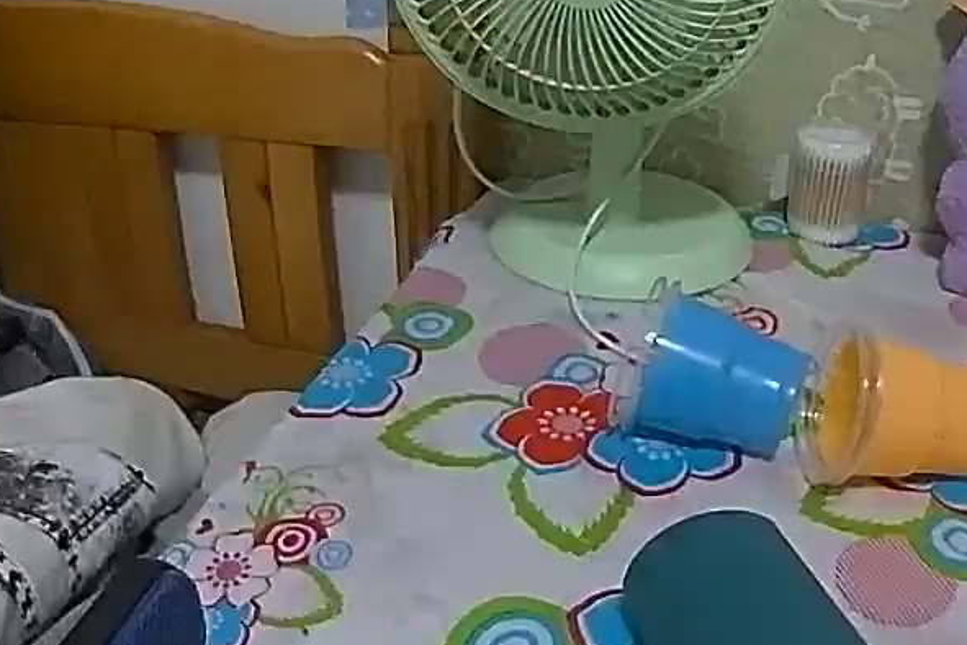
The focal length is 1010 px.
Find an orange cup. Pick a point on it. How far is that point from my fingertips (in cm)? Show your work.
Where the fingertips would meet: pixel (611, 543), depth ≈ 13.1 cm
Orange cup: pixel (902, 411), depth ≈ 42.8 cm
Forward = object depth − fingertip depth = 42.8 − 13.1 = 29.7 cm
Right of the fingertips ≈ 12.7 cm
Down from the fingertips ≈ 2.3 cm
Straight-line distance = √(forward² + right² + down²) = √(29.7² + 12.7² + 2.3²) = 32.4 cm
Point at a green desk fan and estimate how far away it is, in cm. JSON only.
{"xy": [599, 7], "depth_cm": 49.6}
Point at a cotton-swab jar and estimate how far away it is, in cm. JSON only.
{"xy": [832, 187], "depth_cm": 68.6}
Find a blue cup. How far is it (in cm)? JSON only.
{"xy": [714, 392], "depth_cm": 45.8}
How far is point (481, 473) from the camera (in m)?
0.458
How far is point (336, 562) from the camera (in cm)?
39.6
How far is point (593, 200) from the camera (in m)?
0.657
